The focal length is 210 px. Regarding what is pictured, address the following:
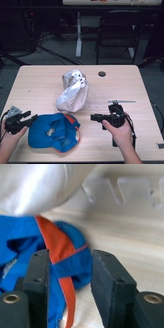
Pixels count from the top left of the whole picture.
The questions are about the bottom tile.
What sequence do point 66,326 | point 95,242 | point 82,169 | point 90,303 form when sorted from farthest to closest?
point 95,242 > point 90,303 > point 66,326 > point 82,169

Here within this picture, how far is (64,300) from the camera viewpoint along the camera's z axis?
9.36 inches

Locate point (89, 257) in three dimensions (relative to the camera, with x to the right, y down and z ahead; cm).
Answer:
(0.8, 1.4, 24.7)

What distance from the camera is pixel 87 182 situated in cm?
23.5

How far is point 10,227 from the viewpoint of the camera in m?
0.30

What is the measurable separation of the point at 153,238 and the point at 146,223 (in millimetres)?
20

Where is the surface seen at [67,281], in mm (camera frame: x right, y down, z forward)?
(-17, 39, 223)

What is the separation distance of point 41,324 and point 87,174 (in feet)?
0.39

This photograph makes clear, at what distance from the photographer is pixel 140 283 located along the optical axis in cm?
22.2

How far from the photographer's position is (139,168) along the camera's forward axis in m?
0.27

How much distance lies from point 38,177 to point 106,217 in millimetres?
145

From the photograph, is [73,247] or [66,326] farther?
[73,247]

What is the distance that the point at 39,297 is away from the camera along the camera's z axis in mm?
73

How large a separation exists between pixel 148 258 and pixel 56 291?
110 millimetres

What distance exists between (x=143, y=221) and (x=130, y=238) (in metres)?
0.03

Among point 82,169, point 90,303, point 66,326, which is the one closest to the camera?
point 82,169

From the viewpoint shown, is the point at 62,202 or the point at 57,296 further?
the point at 57,296

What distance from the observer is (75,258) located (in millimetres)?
237

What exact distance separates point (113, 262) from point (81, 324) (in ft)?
0.53

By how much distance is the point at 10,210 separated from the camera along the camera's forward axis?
166 millimetres

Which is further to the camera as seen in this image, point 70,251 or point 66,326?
point 70,251

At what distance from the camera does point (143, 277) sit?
0.22 meters

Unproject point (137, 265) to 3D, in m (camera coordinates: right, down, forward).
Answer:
(0.059, 0.021, 0.232)
